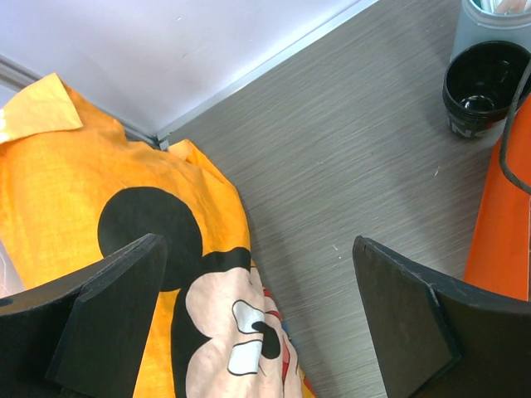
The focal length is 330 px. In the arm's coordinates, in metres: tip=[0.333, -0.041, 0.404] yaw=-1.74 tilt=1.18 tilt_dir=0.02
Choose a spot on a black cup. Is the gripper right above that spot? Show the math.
Black cup: at (484, 75)
Where the gripper would land: (369, 272)
Gap right in the image ≈ 0.173 m
Gap up in the image ≈ 0.240 m
Image right, in the arm's axes = (cos(yaw), sin(yaw)) = (cos(-1.74), sin(-1.74)) = (-0.168, -0.986)
Image up, in the arm's axes = (-sin(yaw), cos(yaw)) = (0.986, -0.168)
Move = gap right · image right + gap up · image up = 0.173 · (-0.168, -0.986) + 0.240 · (0.986, -0.168) = (0.208, -0.211) m
New position = tip + move = (0.333, -0.041) + (0.208, -0.211) = (0.541, -0.252) m
Length of the move = √(0.208² + (-0.211)²) = 0.296 m
Lined up (within 0.02 m)? 0.296 ≥ 0.02, so no
